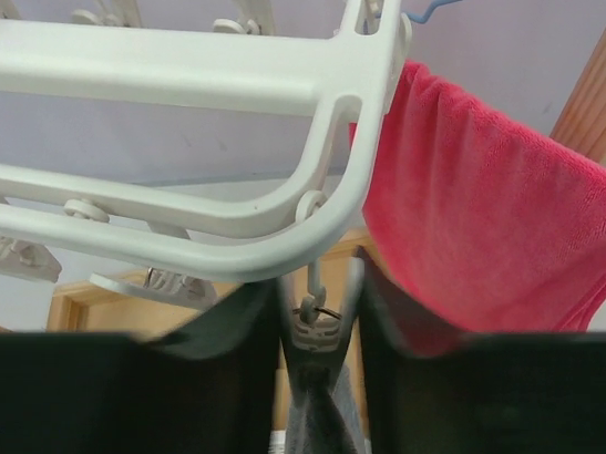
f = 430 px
Please estimate how far the red towel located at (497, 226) lies ahead of the gripper tips along its pointing axis. Report lengths in cm.
Answer:
About 10.2 cm, forward only.
Which direction and how far sideways to align the fingertips with the red towel? Report lengths in cm.
Answer:
Estimate: 13.0 cm to the right.
Along the approach axis only, how far from the fingertips to the white clip located at (126, 12)? Report lengths in cm.
Answer:
Around 9.9 cm forward.
Sideways adjustment for the white clip located at (126, 12)? Report lengths in cm.
Answer:
It comes to 8.2 cm to the left.
